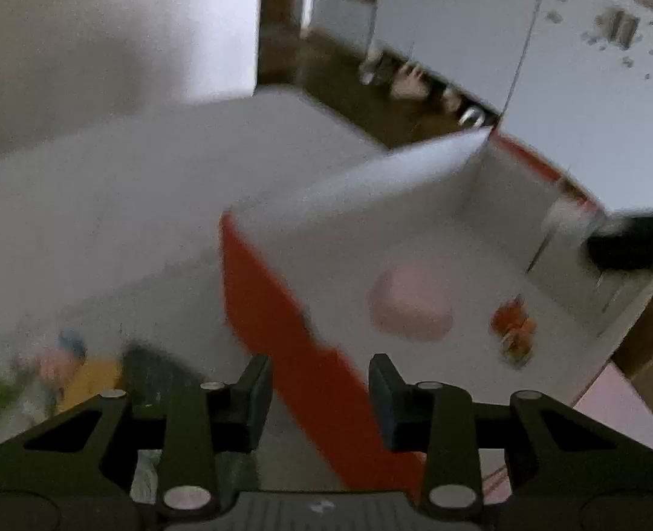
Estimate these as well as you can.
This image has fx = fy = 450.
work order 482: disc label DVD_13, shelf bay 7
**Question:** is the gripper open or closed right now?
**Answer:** it's open

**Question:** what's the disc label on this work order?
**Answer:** the disc label is DVD_13.

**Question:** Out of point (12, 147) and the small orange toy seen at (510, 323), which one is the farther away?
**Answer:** point (12, 147)

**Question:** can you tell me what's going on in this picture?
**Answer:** a black two-fingered gripper is held over a pale surface near an open box, white inside and red outside, with a pinkish lump and a small orange object in it.

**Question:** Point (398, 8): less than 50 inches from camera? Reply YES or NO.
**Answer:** NO

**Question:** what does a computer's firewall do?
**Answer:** filters network traffic to block unwanted connections

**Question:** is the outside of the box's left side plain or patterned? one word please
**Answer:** plain

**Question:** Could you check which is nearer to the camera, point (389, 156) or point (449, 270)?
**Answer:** point (389, 156)

